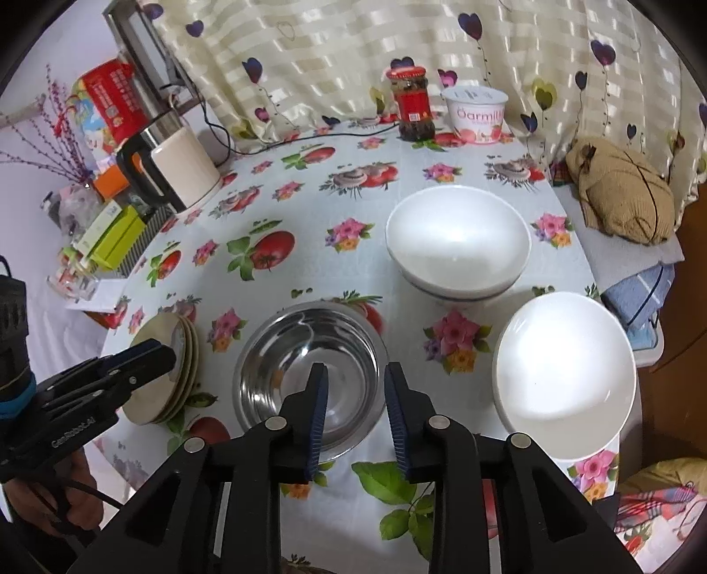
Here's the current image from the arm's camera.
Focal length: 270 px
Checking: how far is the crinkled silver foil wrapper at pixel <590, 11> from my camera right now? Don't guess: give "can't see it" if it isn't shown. can't see it
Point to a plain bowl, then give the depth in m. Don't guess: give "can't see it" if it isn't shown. <566, 367>, 0.161 m
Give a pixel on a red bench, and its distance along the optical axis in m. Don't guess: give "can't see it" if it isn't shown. can't see it
